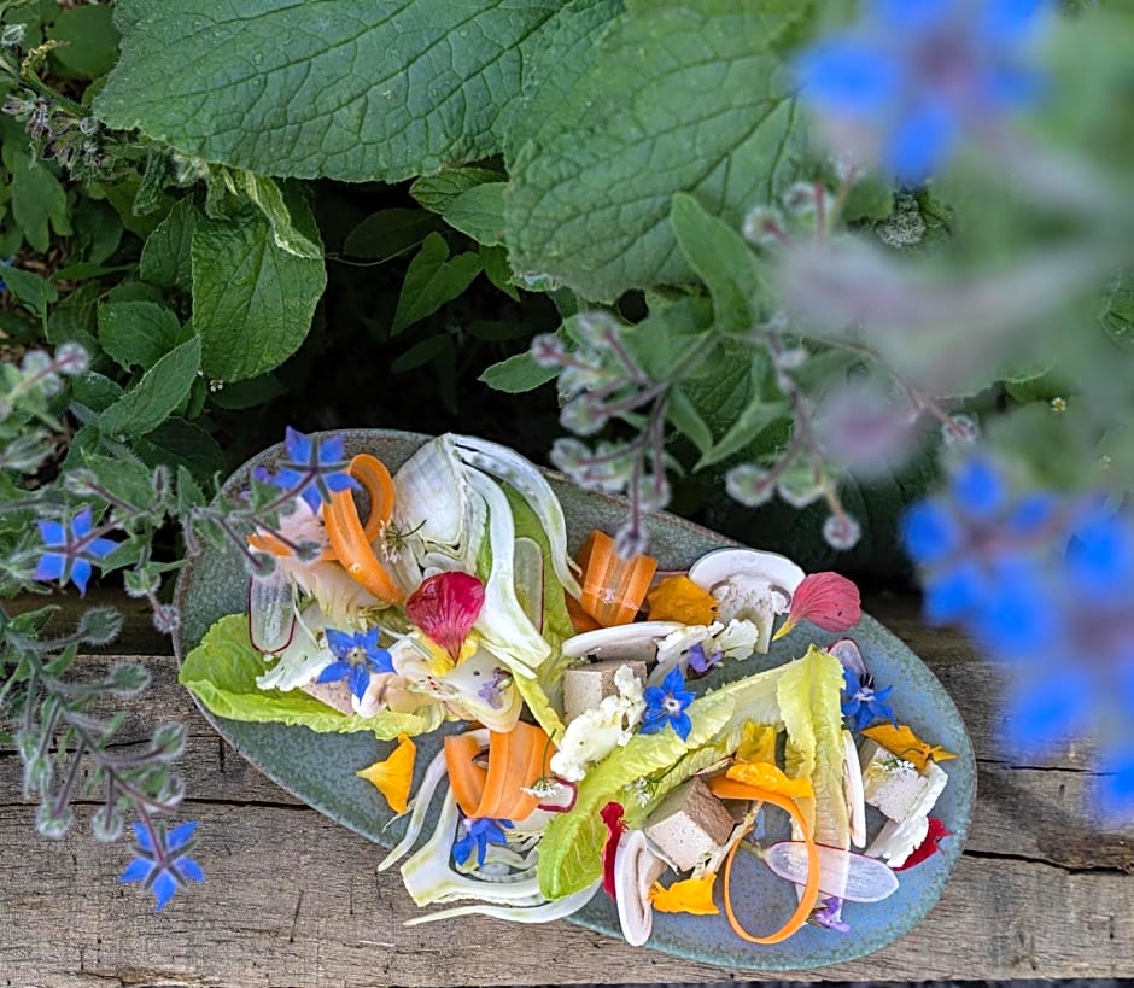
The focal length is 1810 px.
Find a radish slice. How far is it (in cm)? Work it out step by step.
Position in the image: (834, 871)
Edges: (765, 853), (896, 887)
Size in pixels = √((896 − 765)² + (887 − 853)²) = 135 px
Real size ≈ 4.6 cm
Distance from the camera = focal length × real size / size in pixels = 1810 × 4.6 / 135 = 61.7 cm
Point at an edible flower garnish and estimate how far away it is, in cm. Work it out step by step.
Position in the image: (611, 843)
Edges: (608, 894), (613, 801)
Size in pixels = √((613 − 608)² + (894 − 801)²) = 93 px
Real size ≈ 3.1 cm
Distance from the camera = focal length × real size / size in pixels = 1810 × 3.1 / 93 = 60.3 cm
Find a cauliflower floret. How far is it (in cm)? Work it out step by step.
Position in the image: (600, 729)
Edges: (559, 776), (639, 683)
Size in pixels = √((639 − 559)² + (776 − 683)²) = 123 px
Real size ≈ 4.0 cm
Distance from the camera = focal length × real size / size in pixels = 1810 × 4.0 / 123 = 58.9 cm
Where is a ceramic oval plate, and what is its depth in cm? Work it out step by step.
Position in the image: (754, 882)
Edges: (181, 604), (959, 852)
Size in pixels = √((959 − 181)² + (852 − 604)²) = 817 px
Real size ≈ 28.3 cm
Distance from the camera = focal length × real size / size in pixels = 1810 × 28.3 / 817 = 62.7 cm
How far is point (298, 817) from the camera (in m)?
0.649
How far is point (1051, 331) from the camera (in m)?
0.367
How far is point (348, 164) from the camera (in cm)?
58.3
